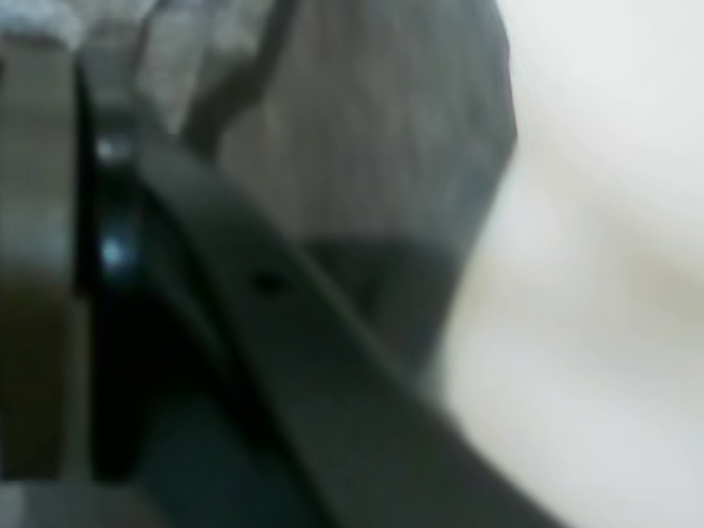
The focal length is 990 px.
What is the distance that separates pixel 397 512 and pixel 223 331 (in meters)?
0.022

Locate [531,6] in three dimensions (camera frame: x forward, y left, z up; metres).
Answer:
(0.181, -0.028, 0.044)

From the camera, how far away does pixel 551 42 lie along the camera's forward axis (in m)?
0.183

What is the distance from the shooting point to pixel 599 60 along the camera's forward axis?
185mm

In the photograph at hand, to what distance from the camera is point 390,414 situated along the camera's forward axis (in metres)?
0.074

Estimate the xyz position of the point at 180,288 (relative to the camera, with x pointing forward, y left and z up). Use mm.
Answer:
(86, 15, -2)

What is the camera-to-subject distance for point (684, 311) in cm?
19.5

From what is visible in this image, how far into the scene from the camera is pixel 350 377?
3.03 inches

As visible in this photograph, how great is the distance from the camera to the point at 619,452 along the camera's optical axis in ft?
0.651

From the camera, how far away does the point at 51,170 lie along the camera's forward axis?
0.091m

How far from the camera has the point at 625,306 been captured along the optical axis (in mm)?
194

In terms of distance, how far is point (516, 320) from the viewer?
0.626ft

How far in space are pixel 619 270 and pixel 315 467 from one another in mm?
134

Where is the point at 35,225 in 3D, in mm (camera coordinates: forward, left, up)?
(87, 29, 3)
